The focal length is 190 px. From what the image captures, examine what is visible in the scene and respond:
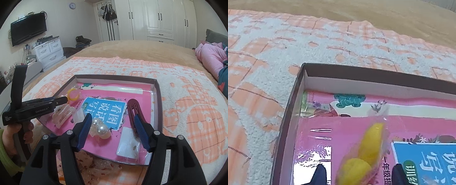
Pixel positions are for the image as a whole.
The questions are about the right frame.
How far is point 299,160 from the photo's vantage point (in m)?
0.159

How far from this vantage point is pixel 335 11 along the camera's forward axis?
54.6 cm

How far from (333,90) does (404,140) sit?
10.1 centimetres

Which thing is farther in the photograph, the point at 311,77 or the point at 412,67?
the point at 412,67

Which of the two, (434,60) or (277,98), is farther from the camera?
(434,60)

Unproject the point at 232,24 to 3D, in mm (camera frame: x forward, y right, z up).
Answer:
(398, -265, 175)

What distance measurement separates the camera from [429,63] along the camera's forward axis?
33.7cm

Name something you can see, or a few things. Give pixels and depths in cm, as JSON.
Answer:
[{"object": "shallow box", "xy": [295, 99], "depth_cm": 18.2}]

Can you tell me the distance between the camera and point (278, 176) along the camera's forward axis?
0.385 feet

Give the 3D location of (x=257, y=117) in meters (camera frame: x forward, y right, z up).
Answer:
(0.189, -0.089, -0.024)

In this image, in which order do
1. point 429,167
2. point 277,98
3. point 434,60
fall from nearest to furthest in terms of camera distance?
1. point 429,167
2. point 277,98
3. point 434,60

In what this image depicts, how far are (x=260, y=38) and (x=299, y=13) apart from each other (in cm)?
18.7

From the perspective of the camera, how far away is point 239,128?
0.572 ft

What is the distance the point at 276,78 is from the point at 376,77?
0.127 meters

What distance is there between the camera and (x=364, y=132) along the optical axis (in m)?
0.194

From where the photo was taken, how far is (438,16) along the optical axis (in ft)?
3.024

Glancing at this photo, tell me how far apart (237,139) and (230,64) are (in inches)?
5.86

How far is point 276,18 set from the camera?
44.3cm
